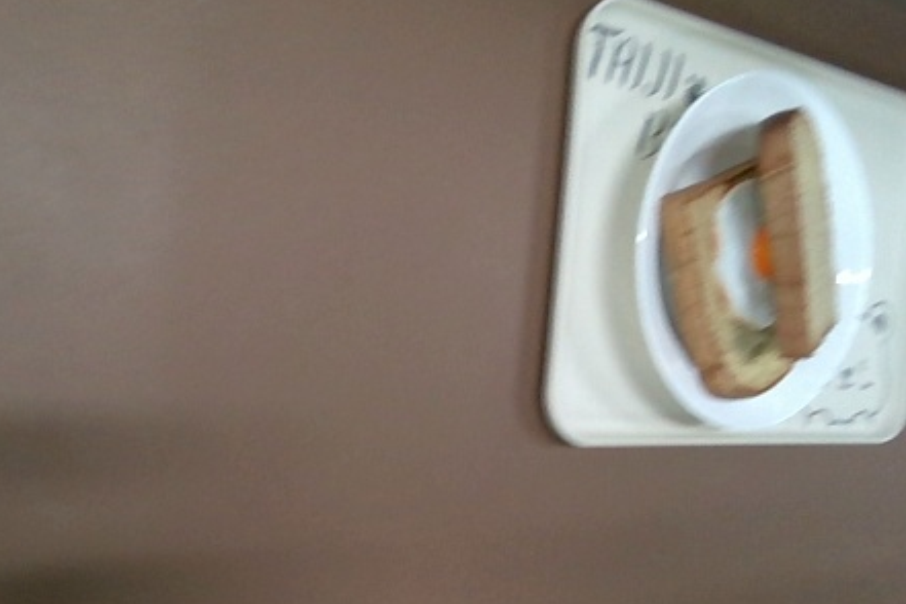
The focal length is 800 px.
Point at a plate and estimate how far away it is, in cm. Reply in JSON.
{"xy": [715, 130], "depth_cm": 48.8}
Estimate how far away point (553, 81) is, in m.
0.46
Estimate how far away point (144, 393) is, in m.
0.37
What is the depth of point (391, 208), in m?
0.42
